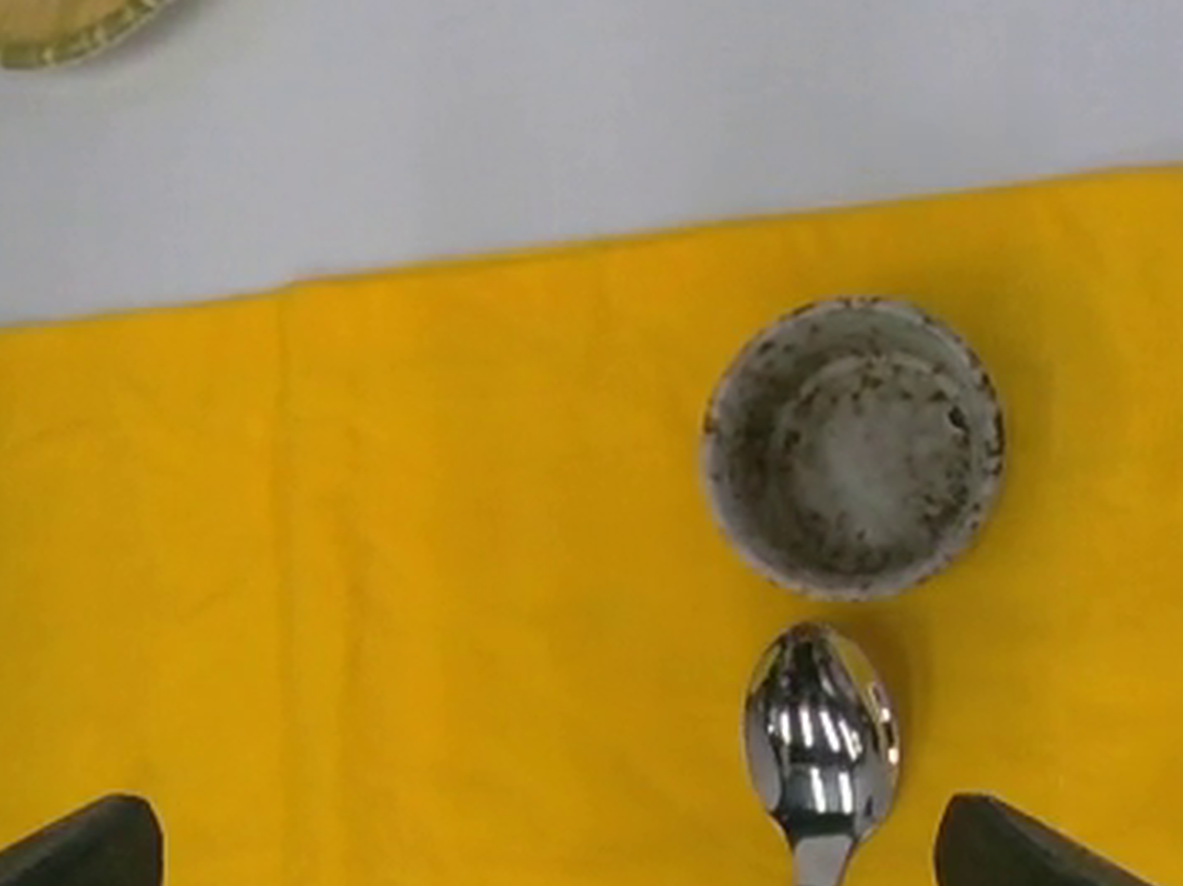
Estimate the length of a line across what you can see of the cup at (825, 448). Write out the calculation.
Real size ≈ 7.1 cm
Edge pixels: (703, 448), (1004, 448)
Size in the image = 1004 - 703 = 301 px
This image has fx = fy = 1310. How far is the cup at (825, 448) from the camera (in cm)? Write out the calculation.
Distance = focal length × real size / size in the image = 1310 × 7.1 / 301 = 30.9 cm
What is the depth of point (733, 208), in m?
0.36
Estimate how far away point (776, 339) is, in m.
0.31
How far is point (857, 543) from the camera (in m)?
0.34
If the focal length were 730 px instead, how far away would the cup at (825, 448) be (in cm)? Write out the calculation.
Distance = focal length × real size / size in the image = 730 × 7.1 / 301 = 17.2 cm
